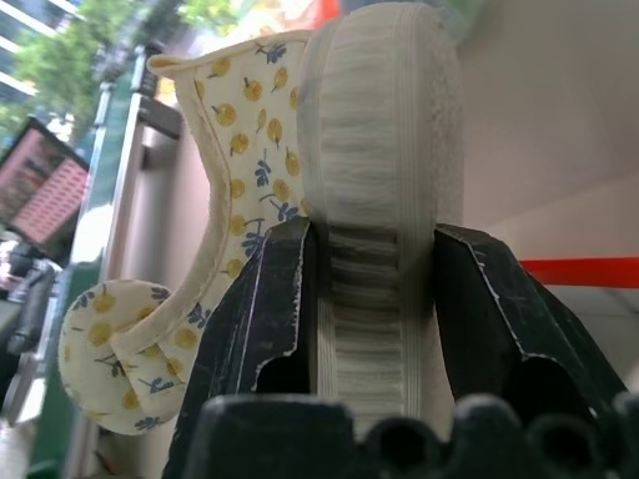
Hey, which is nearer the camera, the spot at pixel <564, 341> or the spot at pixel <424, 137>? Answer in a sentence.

The spot at pixel <564, 341> is nearer.

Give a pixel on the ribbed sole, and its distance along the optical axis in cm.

<375, 155>, 8.5 cm

